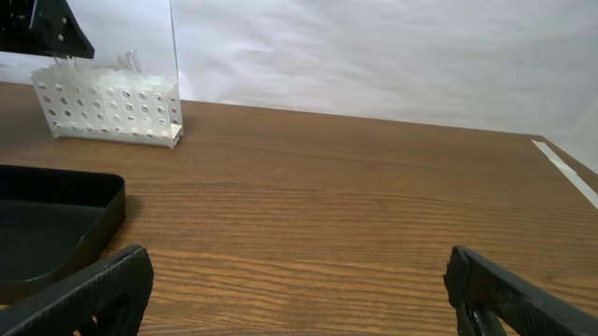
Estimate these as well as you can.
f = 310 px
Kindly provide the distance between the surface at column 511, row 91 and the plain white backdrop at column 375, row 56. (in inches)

11.0

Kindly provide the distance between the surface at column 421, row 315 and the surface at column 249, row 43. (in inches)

19.8

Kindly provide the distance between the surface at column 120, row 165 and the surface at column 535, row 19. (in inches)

27.6

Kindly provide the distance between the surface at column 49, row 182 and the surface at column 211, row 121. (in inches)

10.5

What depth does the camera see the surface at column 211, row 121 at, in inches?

21.5

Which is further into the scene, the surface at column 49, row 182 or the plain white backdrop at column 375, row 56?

plain white backdrop at column 375, row 56

